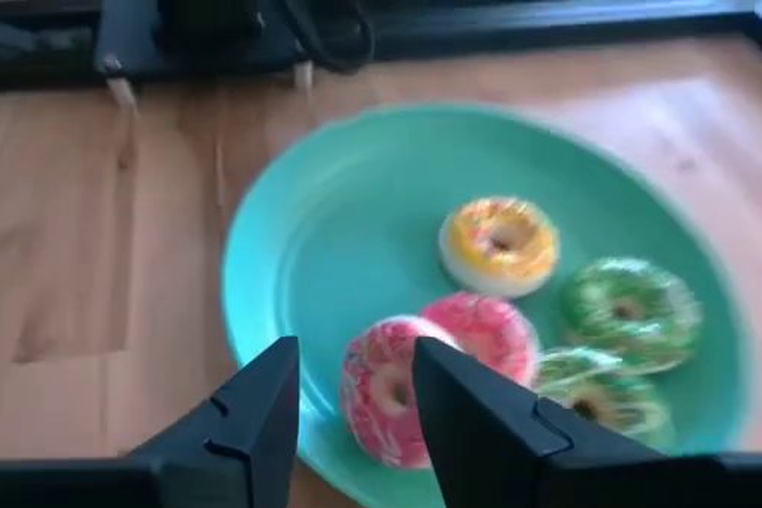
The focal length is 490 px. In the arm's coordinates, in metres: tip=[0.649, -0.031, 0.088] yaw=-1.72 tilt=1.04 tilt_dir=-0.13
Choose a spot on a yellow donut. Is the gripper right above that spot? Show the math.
Yellow donut: pixel (498, 233)
Going straight down, the gripper lands at: (355, 456)
Error right in the picture: about 0.063 m
Error up in the picture: about 0.089 m
Picture right, in the arm's axes = (cos(yaw), sin(yaw)) = (cos(-1.72), sin(-1.72)) = (-0.149, -0.989)
Picture up, in the arm's axes = (-sin(yaw), cos(yaw)) = (0.989, -0.149)
Move = error right * picture right + error up * picture up = 0.063 * (-0.149, -0.989) + 0.089 * (0.989, -0.149) = (0.079, -0.076) m
Goal = tip + move = (0.649, -0.031) + (0.079, -0.076) = (0.728, -0.107) m
Distance to move = sqrt(0.079^2 + (-0.076)^2) = 0.110 m
Lined up (within 0.02 m)? 0.110 >= 0.02, so no
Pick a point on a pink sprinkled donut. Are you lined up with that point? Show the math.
Pink sprinkled donut: pixel (377, 397)
Going straight down, the gripper lands at: (355, 456)
Error right in the picture: about 0.007 m
Error up in the picture: about 0.015 m
Picture right, in the arm's axes = (cos(yaw), sin(yaw)) = (cos(-1.72), sin(-1.72)) = (-0.149, -0.989)
Picture up, in the arm's axes = (-sin(yaw), cos(yaw)) = (0.989, -0.149)
Move = error right * picture right + error up * picture up = 0.007 * (-0.149, -0.989) + 0.015 * (0.989, -0.149) = (0.014, -0.009) m
Goal = tip + move = (0.649, -0.031) + (0.014, -0.009) = (0.663, -0.040) m
Distance to move = sqrt(0.014^2 + (-0.009)^2) = 0.017 m
Lined up (within 0.02 m)? 0.017 < 0.02, so yes
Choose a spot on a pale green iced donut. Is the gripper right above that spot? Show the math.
Pale green iced donut: pixel (631, 308)
Going straight down, the gripper lands at: (355, 456)
Error right in the picture: about 0.111 m
Error up in the picture: about 0.056 m
Picture right, in the arm's axes = (cos(yaw), sin(yaw)) = (cos(-1.72), sin(-1.72)) = (-0.149, -0.989)
Picture up, in the arm's axes = (-sin(yaw), cos(yaw)) = (0.989, -0.149)
Move = error right * picture right + error up * picture up = 0.111 * (-0.149, -0.989) + 0.056 * (0.989, -0.149) = (0.039, -0.118) m
Goal = tip + move = (0.649, -0.031) + (0.039, -0.118) = (0.688, -0.149) m
Distance to move = sqrt(0.039^2 + (-0.118)^2) = 0.124 m
Lined up (within 0.02 m)? 0.124 >= 0.02, so no
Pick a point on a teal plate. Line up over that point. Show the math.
Teal plate: pixel (331, 263)
Going straight down, the gripper lands at: (355, 456)
Error right in the picture: about -0.007 m
Error up in the picture: about 0.086 m
Picture right, in the arm's axes = (cos(yaw), sin(yaw)) = (cos(-1.72), sin(-1.72)) = (-0.149, -0.989)
Picture up, in the arm's axes = (-sin(yaw), cos(yaw)) = (0.989, -0.149)
Move = error right * picture right + error up * picture up = -0.007 * (-0.149, -0.989) + 0.086 * (0.989, -0.149) = (0.086, -0.006) m
Goal = tip + move = (0.649, -0.031) + (0.086, -0.006) = (0.735, -0.037) m
Distance to move = sqrt(0.086^2 + (-0.006)^2) = 0.086 m
Lined up before the move (within 0.02 m)? 0.086 >= 0.02, so no
